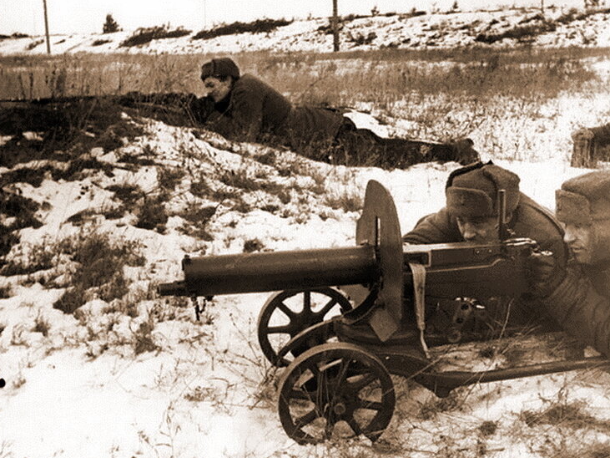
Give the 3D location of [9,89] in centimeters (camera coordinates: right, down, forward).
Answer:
(-329, -156, 789)

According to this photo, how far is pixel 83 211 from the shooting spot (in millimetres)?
5529

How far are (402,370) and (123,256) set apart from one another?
7.99ft

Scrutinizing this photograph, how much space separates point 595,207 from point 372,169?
12.4 ft

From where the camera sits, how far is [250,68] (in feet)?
51.3

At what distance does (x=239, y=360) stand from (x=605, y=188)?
7.22ft

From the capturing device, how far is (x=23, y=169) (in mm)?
5860

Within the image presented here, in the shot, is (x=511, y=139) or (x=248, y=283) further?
(x=511, y=139)

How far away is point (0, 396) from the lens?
3.68 m

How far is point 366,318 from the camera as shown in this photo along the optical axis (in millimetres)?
3414

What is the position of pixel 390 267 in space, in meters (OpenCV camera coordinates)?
(0.39, 0.18, 3.15)

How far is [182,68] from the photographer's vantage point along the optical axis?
11.3 meters

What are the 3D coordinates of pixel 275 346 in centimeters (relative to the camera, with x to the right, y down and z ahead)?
(-18, 71, 426)

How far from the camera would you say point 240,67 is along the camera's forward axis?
15.7 m

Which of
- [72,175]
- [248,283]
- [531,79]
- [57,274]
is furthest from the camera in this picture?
[531,79]

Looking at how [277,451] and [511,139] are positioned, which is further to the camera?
[511,139]

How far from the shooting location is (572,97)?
1158 cm

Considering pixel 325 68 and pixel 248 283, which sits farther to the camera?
pixel 325 68

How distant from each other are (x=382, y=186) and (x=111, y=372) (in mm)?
1854

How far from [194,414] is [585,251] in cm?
216

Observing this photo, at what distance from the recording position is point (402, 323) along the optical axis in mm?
3522

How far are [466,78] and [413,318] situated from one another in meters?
9.82

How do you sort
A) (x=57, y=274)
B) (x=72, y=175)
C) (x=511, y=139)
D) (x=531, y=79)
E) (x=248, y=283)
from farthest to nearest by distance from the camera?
(x=531, y=79), (x=511, y=139), (x=72, y=175), (x=57, y=274), (x=248, y=283)
